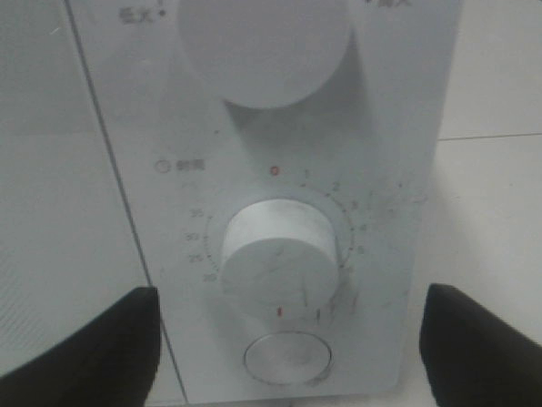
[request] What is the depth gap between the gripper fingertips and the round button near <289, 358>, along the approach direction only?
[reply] 51 mm
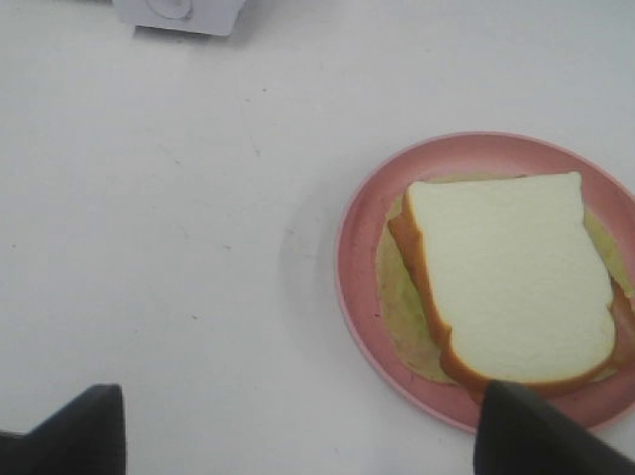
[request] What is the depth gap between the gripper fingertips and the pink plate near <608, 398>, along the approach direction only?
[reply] 189 mm
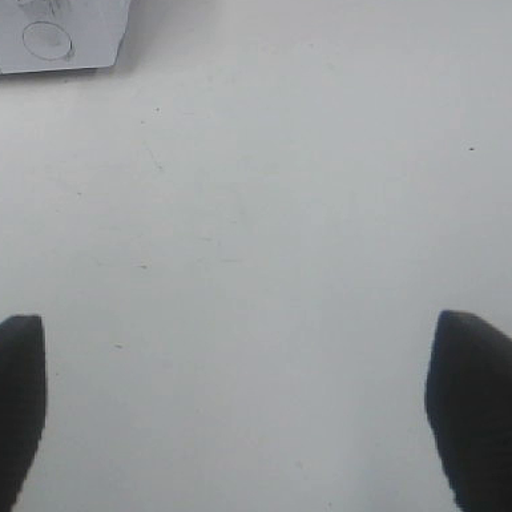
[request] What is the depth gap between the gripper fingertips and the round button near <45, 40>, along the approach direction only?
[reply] 411 mm
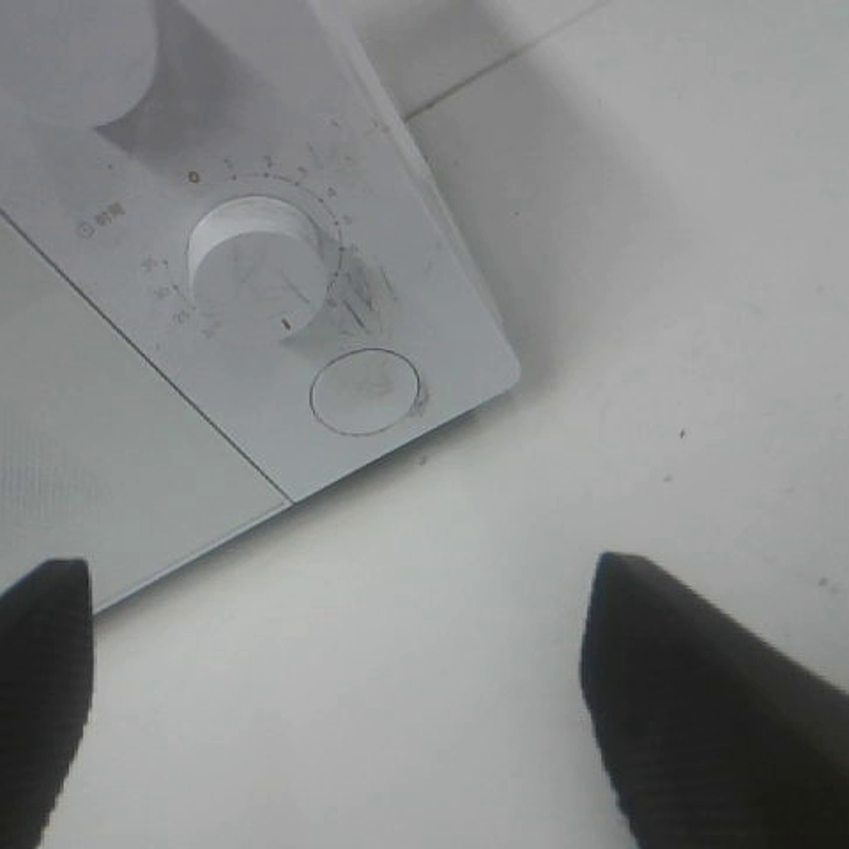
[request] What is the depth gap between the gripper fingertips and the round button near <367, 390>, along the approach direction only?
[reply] 162 mm
